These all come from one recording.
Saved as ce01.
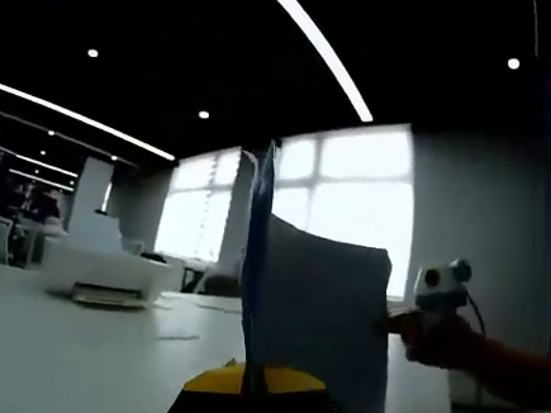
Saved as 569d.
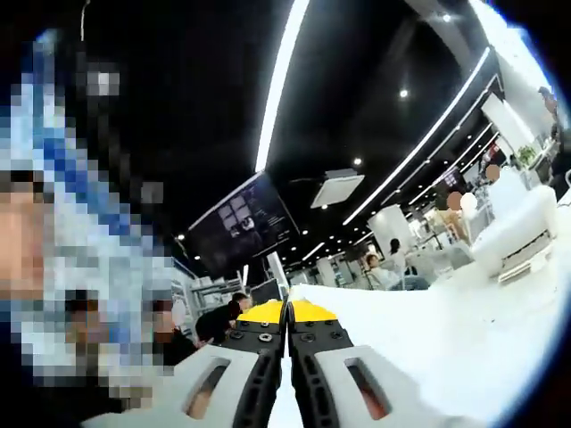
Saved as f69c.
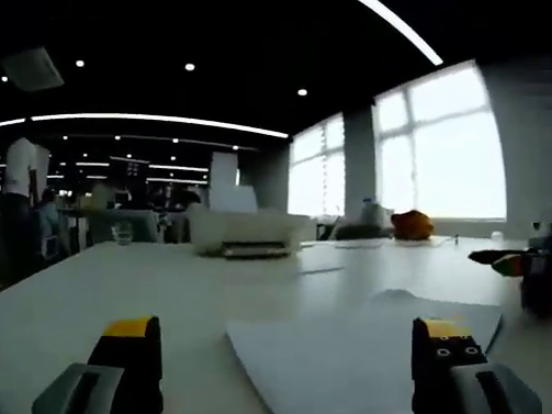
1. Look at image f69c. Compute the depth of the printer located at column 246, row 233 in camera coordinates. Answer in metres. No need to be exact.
0.8
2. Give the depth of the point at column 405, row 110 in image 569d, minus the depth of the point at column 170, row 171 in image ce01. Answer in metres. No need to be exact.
-2.5
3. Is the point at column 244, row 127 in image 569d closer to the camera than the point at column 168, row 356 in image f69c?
No.
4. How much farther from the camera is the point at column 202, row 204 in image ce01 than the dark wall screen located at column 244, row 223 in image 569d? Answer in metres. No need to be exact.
3.2
